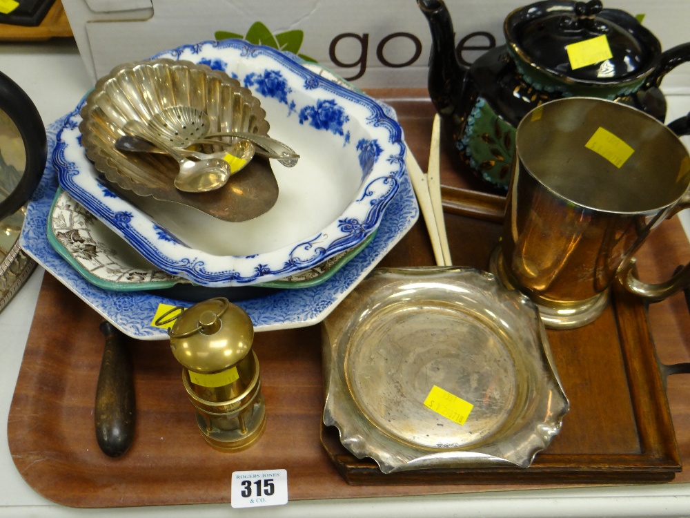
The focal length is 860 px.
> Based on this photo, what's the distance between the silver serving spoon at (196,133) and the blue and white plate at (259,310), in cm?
18.7 cm
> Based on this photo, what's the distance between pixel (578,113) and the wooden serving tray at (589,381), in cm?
19.8 cm
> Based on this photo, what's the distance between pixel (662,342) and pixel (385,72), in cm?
36.7 cm
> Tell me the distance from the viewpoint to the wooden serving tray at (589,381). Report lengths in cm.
63.5 cm
